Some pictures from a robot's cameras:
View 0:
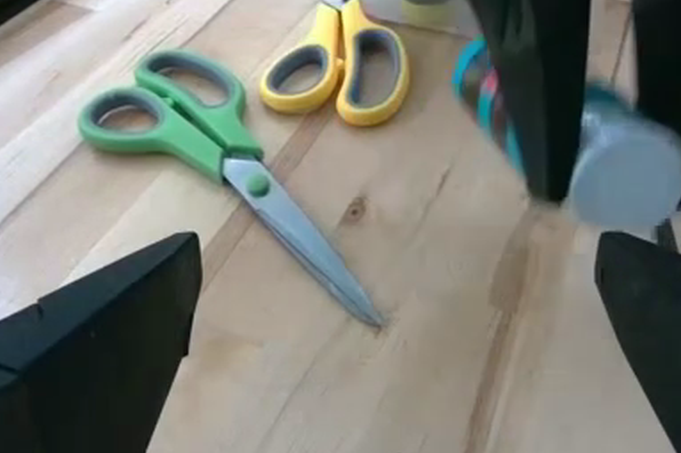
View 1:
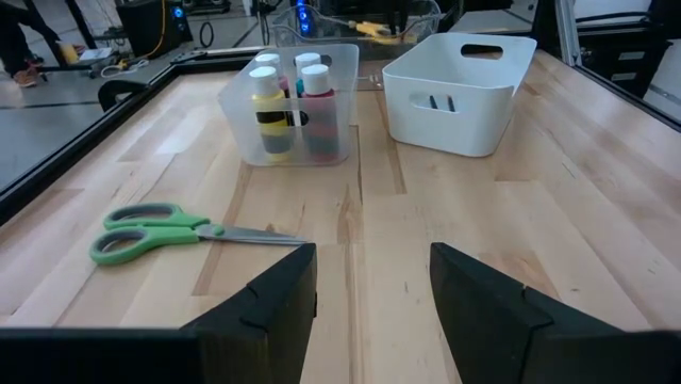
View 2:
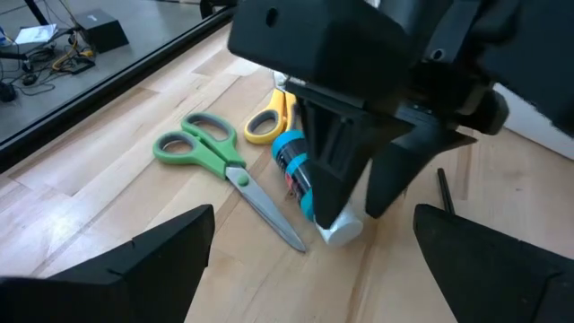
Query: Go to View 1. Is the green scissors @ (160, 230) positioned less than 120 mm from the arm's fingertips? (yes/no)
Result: No.
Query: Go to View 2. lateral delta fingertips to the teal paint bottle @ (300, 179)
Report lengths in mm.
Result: Approximately 2 mm to the left.
